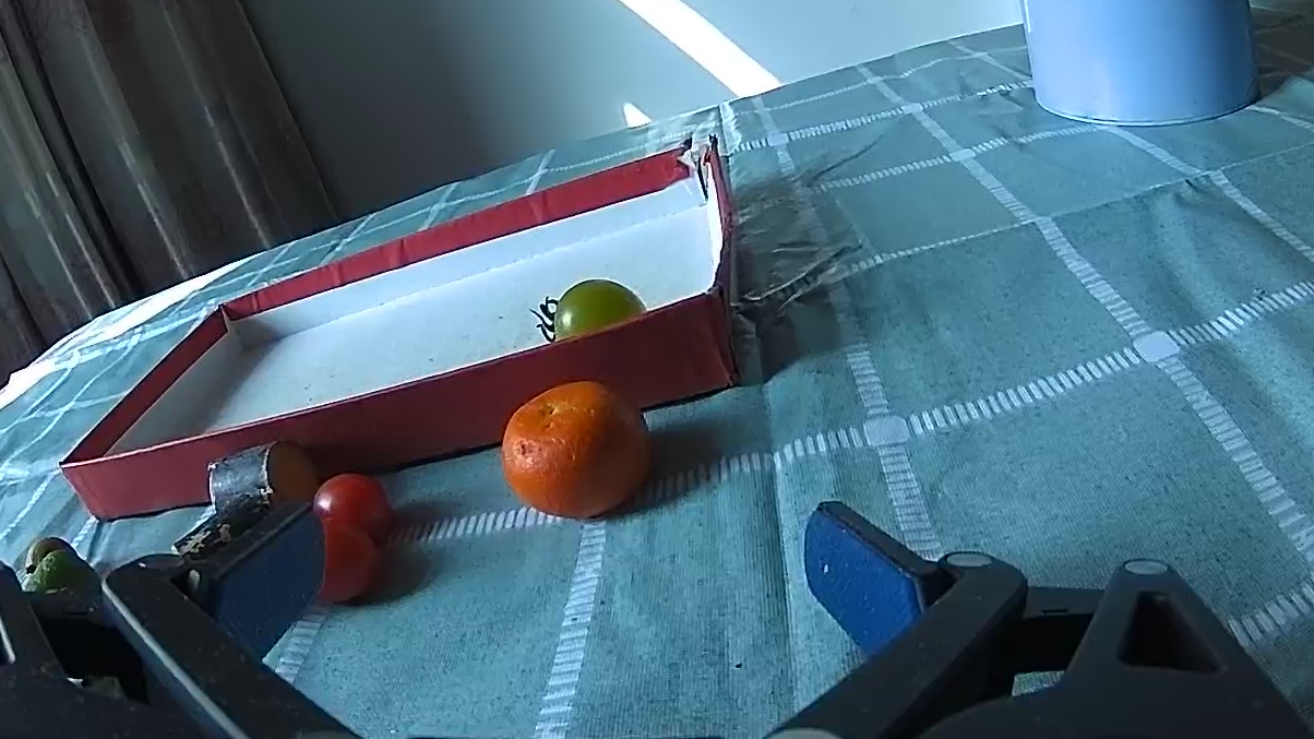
Given that the orange near [575, 449] won't move, must the cherry tomatoes go left or right to reach it? right
Is the orange near [575, 449] too wide relative to a 0.07 meters gripper opening? nope
